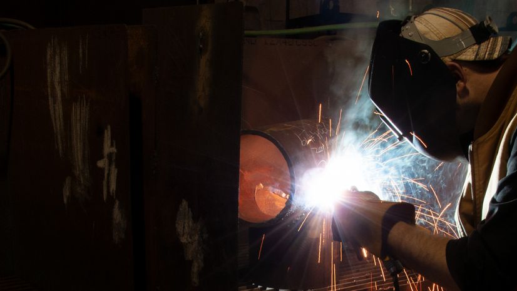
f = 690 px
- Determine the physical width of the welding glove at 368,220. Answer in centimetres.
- 14.5 cm
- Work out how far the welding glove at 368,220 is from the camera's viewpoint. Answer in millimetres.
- 1643 mm
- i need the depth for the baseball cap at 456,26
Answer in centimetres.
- 151.8 cm
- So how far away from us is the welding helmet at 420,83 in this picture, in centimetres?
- 154.7 cm
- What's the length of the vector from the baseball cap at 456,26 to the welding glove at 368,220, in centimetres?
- 49.1 cm
